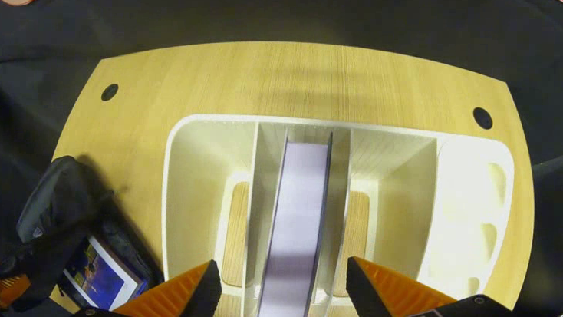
**Question:** What is the depth value of the blue-covered book @ column 99, row 275? [cm]
**Answer:** 30 cm

**Question:** how much farther is the spot at column 404, row 233 compared to the spot at column 274, row 273
[cm]
**Answer:** 12 cm

**Question:** For this image, determine the depth of the spot at column 91, row 113. [cm]
**Answer:** 49 cm

**Question:** Does the spot at column 167, row 232 appear deeper in the image than the spot at column 334, row 92?
**Answer:** no

**Question:** What's the straight distance from the spot at column 274, row 273 over to the blue-covered book @ column 99, row 275? [cm]
**Answer:** 40 cm

**Question:** Which is at less depth: the spot at column 355, row 289 or the spot at column 429, row 290?
**Answer:** the spot at column 429, row 290

